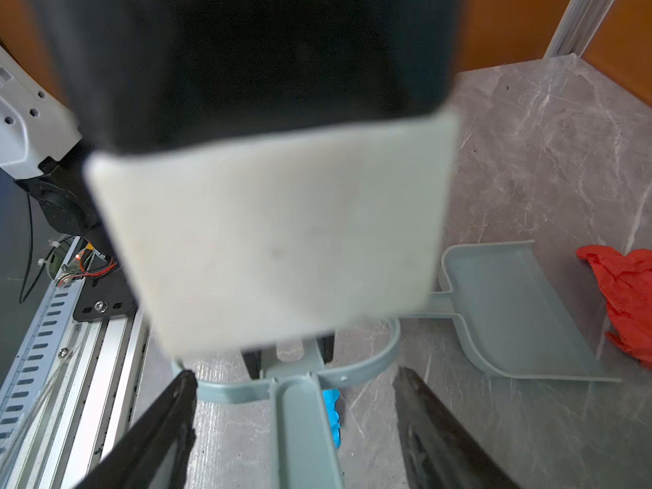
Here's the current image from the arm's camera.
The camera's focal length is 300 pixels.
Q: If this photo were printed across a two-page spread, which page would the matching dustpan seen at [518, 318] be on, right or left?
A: right
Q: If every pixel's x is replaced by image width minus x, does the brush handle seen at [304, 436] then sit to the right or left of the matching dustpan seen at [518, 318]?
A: right
